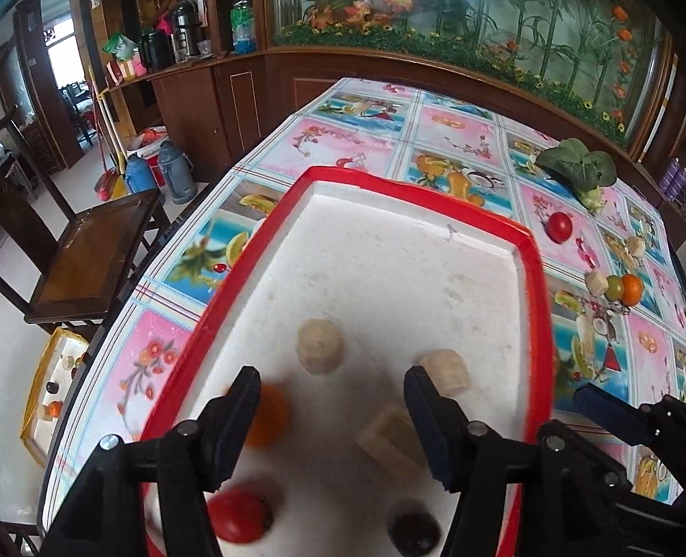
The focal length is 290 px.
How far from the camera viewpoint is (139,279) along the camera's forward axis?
172 mm

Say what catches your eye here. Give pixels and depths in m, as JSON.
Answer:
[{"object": "red tray", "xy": [533, 274], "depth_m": 0.183}]

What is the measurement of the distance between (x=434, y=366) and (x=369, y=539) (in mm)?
100

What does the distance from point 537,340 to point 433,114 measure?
37.1 centimetres

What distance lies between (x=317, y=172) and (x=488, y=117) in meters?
0.364

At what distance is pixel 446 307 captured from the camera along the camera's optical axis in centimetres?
18.4

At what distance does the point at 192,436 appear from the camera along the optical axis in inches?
2.52

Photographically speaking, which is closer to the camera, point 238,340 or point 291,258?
point 238,340

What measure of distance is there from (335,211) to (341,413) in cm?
15.6

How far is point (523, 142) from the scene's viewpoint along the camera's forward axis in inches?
14.06

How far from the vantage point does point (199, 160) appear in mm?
1309

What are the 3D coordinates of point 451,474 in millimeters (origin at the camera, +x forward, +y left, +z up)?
(60, -30, -53)

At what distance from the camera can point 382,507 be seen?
110 millimetres

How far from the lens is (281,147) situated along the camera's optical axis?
28.2 cm

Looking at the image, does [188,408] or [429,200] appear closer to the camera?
[188,408]

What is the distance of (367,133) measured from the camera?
12.82 inches

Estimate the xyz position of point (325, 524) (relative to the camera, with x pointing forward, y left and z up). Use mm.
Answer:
(103, 7, -122)

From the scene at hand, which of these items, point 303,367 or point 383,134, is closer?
point 303,367
